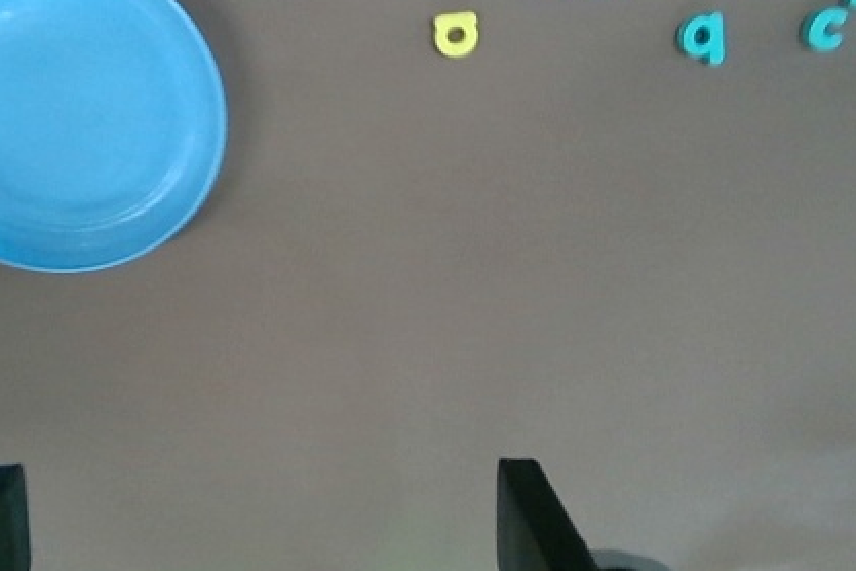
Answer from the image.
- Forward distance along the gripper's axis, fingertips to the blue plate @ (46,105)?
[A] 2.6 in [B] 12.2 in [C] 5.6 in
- B
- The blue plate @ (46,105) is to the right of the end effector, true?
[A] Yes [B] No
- B
